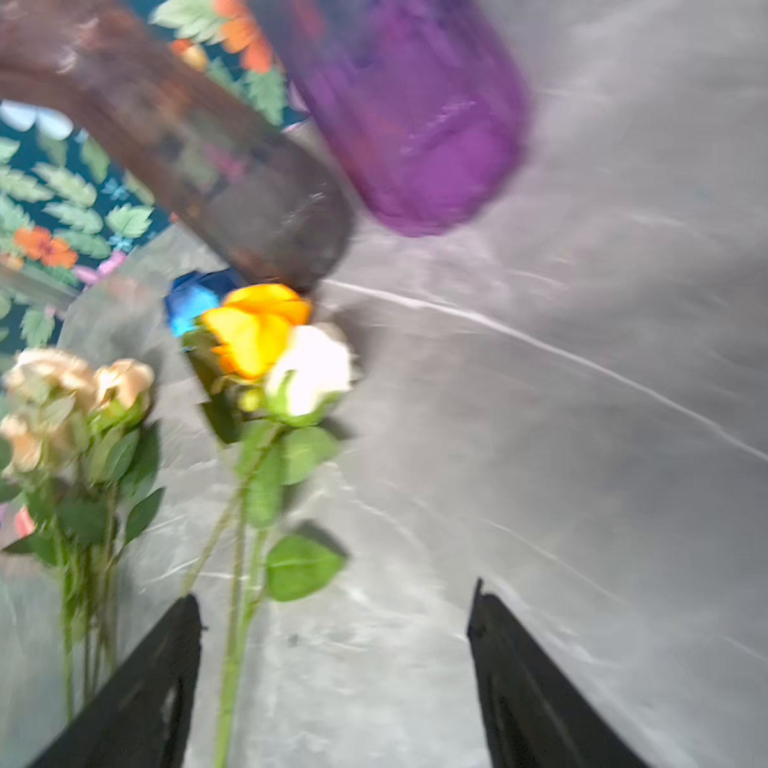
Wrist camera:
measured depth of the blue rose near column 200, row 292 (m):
0.330
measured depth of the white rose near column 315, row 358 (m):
0.249
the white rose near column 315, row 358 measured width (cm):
5.5
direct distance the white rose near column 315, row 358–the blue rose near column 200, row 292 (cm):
13.2
